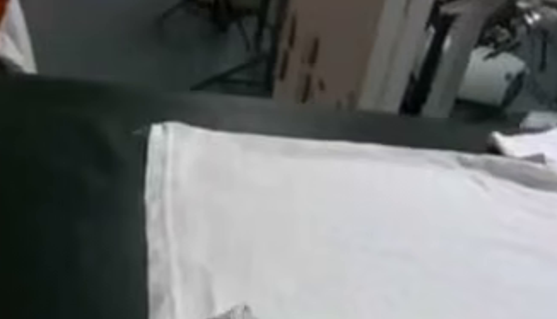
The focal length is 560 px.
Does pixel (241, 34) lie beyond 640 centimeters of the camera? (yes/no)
no

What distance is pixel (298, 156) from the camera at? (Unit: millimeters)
476 millimeters

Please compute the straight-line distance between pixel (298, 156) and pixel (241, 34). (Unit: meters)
2.968 meters

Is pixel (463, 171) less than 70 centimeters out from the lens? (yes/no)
yes

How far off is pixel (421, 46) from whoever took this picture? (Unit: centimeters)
135.0 centimeters

